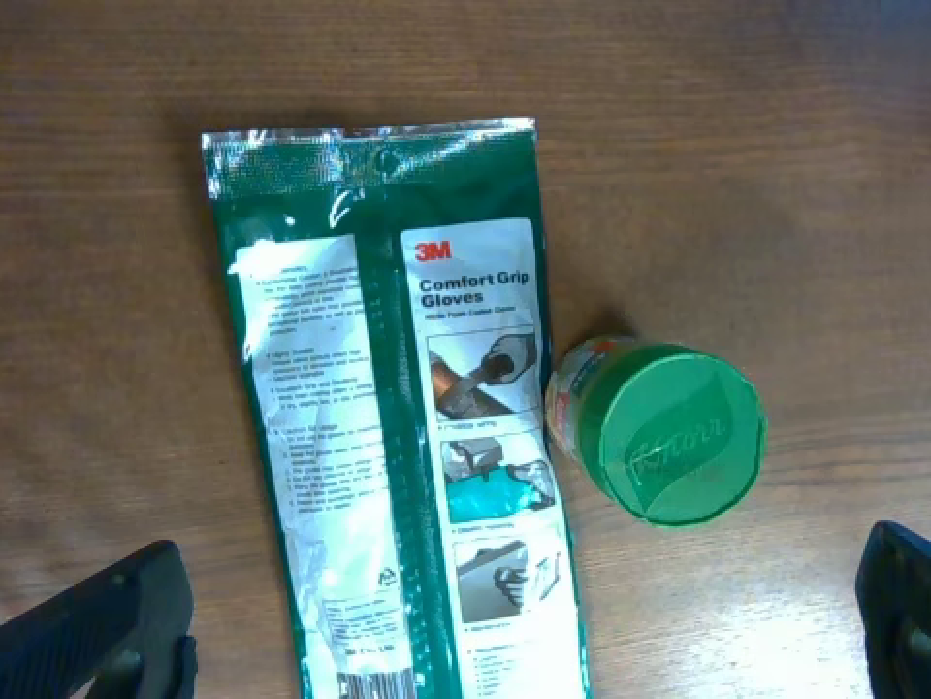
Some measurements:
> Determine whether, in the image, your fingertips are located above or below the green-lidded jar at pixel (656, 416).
below
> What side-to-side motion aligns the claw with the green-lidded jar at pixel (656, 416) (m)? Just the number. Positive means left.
-0.053
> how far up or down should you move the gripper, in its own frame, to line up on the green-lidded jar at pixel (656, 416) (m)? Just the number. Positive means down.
0.048
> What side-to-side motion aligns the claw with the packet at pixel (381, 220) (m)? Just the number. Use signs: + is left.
0.055
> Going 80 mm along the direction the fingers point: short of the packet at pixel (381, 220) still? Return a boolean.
true
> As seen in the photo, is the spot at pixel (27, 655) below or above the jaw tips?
below
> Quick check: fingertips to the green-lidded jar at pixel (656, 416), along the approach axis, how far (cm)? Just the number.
12.1
